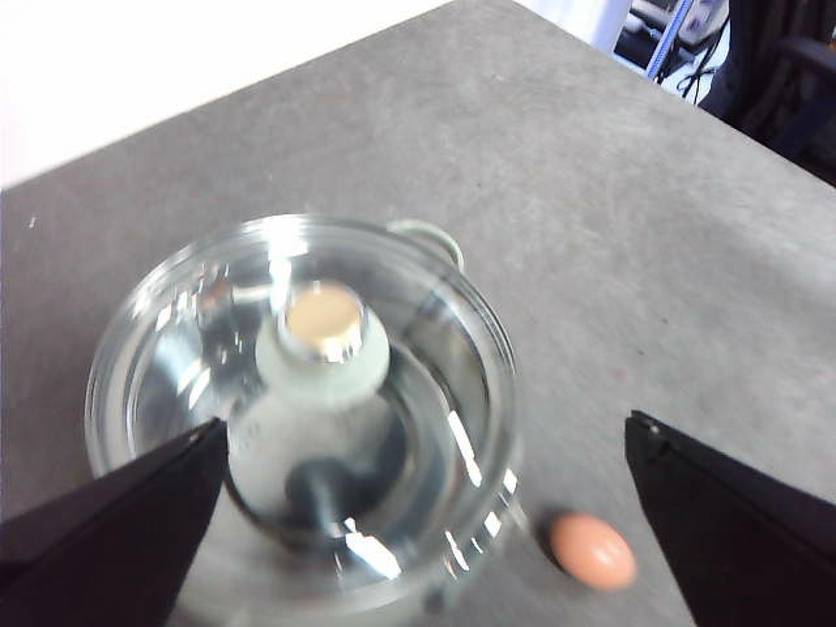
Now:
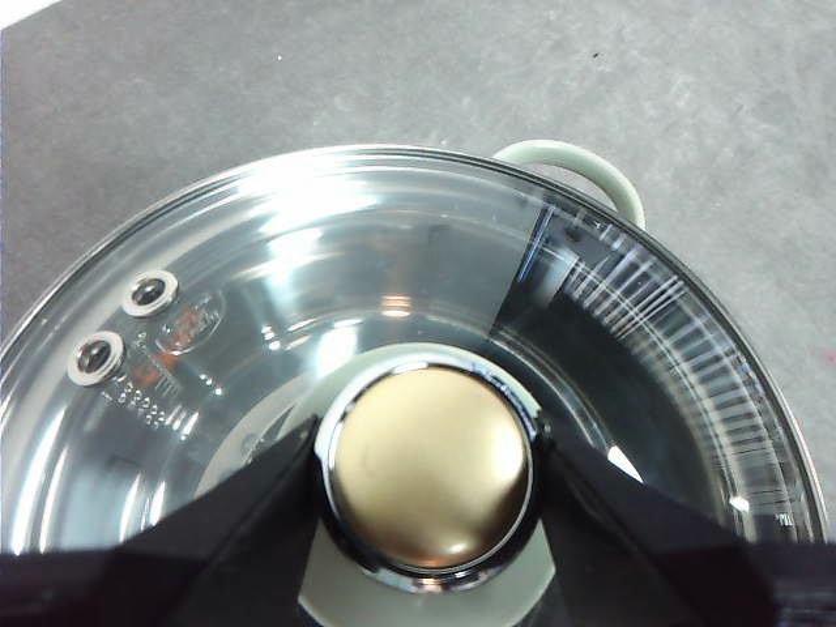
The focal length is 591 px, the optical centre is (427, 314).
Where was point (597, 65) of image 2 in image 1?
[479, 191]
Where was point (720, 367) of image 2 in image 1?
[485, 327]
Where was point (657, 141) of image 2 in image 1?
[515, 238]
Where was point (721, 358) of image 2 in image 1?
[486, 323]
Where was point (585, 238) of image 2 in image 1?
[426, 267]
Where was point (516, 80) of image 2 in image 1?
[425, 198]
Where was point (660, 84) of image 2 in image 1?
[520, 204]
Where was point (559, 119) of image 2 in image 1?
[451, 222]
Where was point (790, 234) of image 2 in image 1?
[598, 298]
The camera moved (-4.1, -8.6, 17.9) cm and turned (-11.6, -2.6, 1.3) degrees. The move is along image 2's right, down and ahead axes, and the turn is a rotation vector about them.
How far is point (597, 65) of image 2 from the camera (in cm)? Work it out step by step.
Match in image 1: (479, 191)
Lens distortion: small
With the camera's turn undone = (479, 191) rotated by (11.6, 2.6, -1.3) degrees = (506, 56)
Disparity in x = 506 − 597 = -91 px
Pixels from centre = 506 − 427 = 79 px
Depth = (focal length × move right − pixels from centre × move ahead) / disparity = (591 × (-4.1) − 79 × 17.9) / (-91) = (-2423.1 − 1414.1) / (-91) = -3837.2 / (-91) = 42.2 cm
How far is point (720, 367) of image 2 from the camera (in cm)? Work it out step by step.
Match in image 1: (485, 327)
Lens distortion: small
With the camera's turn undone = (485, 327) rotated by (11.6, 2.6, -1.3) degrees = (512, 204)
Disparity in x = 512 − 720 = -208 px
Pixels from centre = 512 − 427 = 85 px
Depth = (focal length × move right − pixels from centre × move ahead) / disparity = (591 × (-4.1) − 85 × 17.9) / (-208) = (-2423.1 − 1521.5) / (-208) = -3944.6 / (-208) = 19.0 cm
